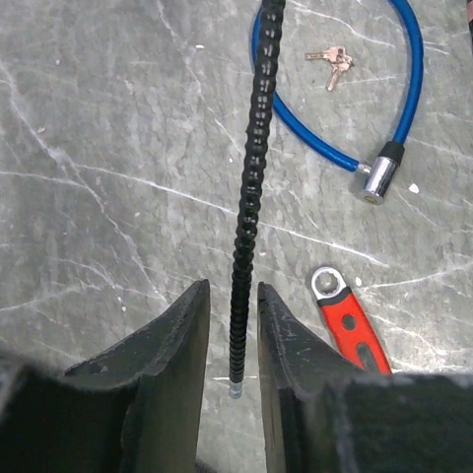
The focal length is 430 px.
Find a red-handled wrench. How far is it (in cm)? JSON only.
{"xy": [346, 320], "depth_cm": 38.9}
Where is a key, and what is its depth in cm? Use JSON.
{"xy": [331, 54], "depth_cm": 43.4}
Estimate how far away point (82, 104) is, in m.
0.445
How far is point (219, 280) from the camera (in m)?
0.414
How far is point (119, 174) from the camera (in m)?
0.433
